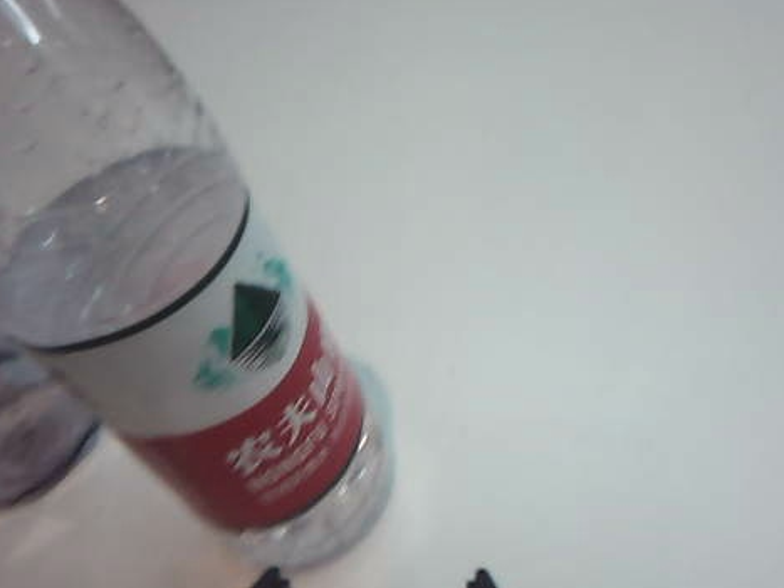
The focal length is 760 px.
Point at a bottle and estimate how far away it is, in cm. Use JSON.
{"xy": [130, 257], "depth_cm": 15.5}
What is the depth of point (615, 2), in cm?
43.2
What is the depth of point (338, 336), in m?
0.319
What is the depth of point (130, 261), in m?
0.155
